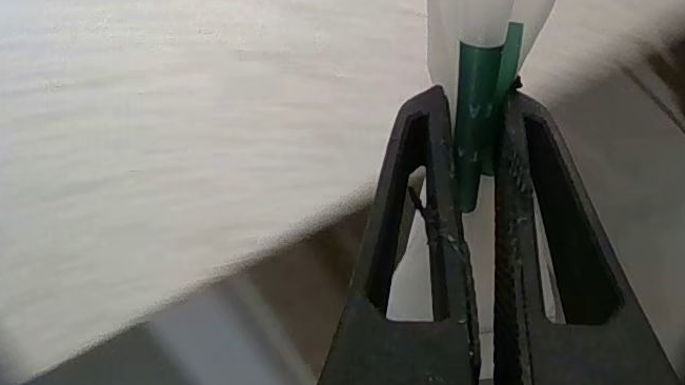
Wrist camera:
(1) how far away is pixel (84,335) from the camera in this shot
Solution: Pixel (84,335) sits about 25.5 centimetres away.
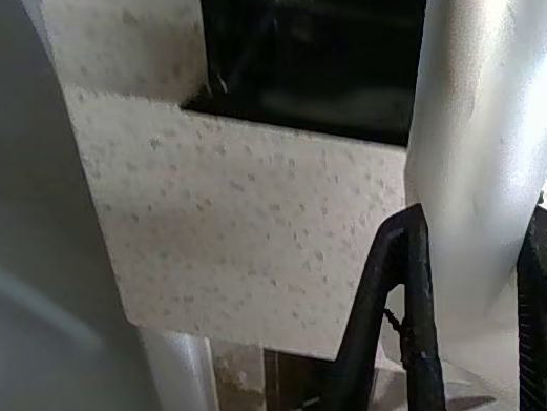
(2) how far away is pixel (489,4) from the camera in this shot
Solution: Pixel (489,4) sits about 10.4 centimetres away.
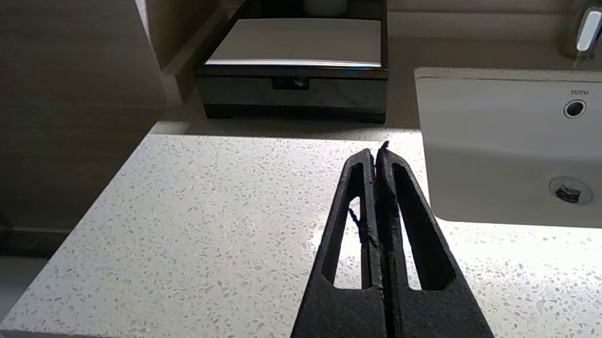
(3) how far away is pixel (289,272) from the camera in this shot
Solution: Pixel (289,272) sits about 31.4 centimetres away.
